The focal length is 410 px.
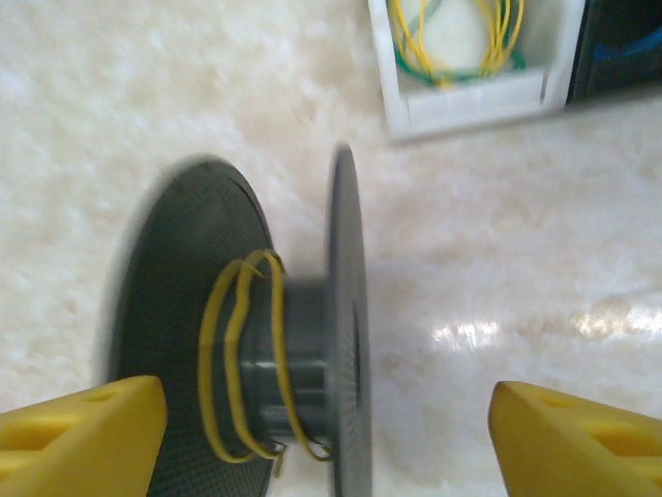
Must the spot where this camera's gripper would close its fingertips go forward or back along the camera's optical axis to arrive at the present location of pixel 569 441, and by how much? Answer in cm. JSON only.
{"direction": "back", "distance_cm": 2.8}

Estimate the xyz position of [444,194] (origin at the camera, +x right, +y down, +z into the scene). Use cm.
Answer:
(9.0, -4.3, 30.6)

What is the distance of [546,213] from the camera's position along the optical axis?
29.2 cm

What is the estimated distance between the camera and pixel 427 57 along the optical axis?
28.9cm

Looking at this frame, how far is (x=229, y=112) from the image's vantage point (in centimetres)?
34.6

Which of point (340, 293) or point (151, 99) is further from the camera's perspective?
point (151, 99)

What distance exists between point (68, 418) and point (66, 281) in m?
0.321

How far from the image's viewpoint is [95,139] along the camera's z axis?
362mm

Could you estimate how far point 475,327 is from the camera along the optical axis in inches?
11.29

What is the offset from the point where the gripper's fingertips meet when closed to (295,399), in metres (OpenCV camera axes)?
(-0.013, 0.026, 0.071)

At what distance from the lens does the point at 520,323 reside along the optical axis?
283 mm

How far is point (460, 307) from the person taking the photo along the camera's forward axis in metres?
0.291

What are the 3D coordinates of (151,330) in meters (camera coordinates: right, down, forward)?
(-0.059, 0.027, 0.138)

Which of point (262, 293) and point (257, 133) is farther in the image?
point (257, 133)

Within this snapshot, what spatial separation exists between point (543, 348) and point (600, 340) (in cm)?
3.7

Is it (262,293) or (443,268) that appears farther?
(443,268)

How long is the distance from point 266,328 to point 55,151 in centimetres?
32.0

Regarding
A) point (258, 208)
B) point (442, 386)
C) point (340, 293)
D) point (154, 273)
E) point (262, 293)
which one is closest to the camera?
point (340, 293)

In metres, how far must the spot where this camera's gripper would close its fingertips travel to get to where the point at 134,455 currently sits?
0.042

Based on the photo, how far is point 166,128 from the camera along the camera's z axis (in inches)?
13.89

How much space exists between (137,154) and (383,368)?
0.894 feet

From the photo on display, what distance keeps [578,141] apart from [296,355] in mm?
269

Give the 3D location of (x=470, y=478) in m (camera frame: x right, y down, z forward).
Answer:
(0.098, 0.153, 0.271)

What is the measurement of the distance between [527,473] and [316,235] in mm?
248

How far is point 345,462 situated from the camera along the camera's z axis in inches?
4.25

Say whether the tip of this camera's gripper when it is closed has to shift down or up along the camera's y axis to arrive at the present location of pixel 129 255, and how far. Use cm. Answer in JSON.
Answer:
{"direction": "up", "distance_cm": 3.3}

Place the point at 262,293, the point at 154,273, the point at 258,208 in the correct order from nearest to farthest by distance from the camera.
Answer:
1. the point at 154,273
2. the point at 262,293
3. the point at 258,208
